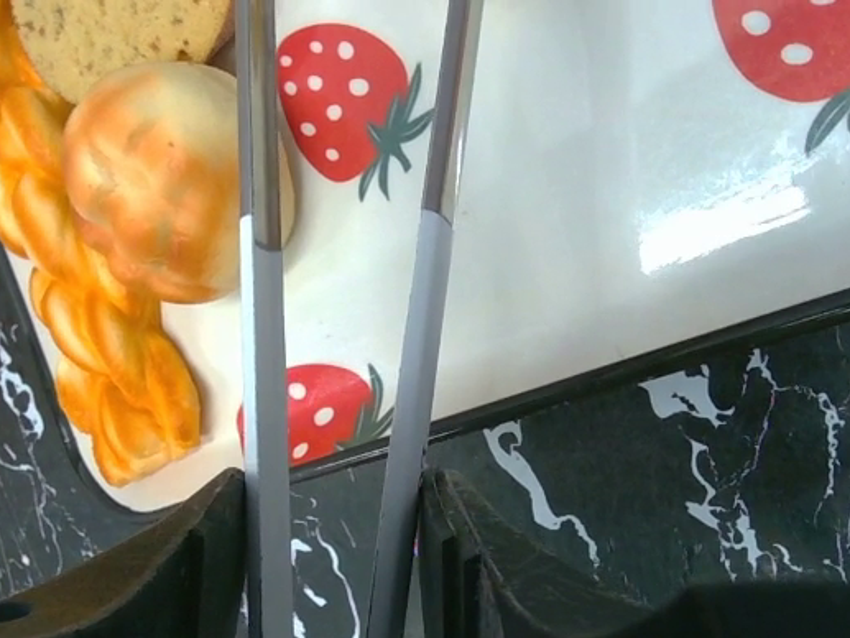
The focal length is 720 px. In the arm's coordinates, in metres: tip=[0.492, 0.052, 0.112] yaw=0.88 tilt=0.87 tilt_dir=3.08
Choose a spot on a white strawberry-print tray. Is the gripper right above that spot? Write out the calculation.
White strawberry-print tray: pixel (734, 152)
Going straight down, the gripper lands at: (502, 409)
Error right in the image ≈ 0.058 m
Error up in the image ≈ 0.073 m
Image right, in the arm's axes = (cos(yaw), sin(yaw)) = (cos(0.88), sin(0.88)) = (0.637, 0.771)
Image up, in the arm's axes = (-sin(yaw), cos(yaw)) = (-0.771, 0.637)
Move = error right × image right + error up × image up = 0.058 × (0.637, 0.771) + 0.073 × (-0.771, 0.637) = (-0.019, 0.091) m
Goal = tip + move = (0.492, 0.052) + (-0.019, 0.091) = (0.473, 0.143) m
Distance to move = √((-0.019)² + 0.091²) = 0.093 m
Lined up (within 0.02 m)? 0.093 ≥ 0.02, so no
